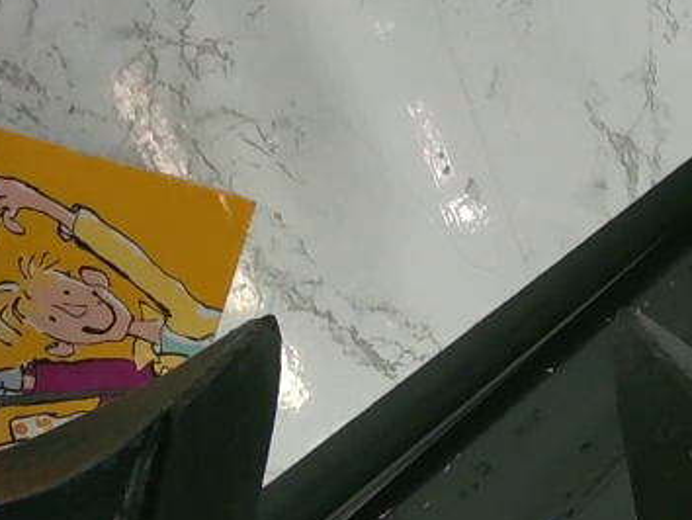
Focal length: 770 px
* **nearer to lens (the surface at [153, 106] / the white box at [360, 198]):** No white box in view
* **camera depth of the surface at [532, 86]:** 287 mm
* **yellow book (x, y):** [12, 294]
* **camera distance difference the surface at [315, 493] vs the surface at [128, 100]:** 51 mm
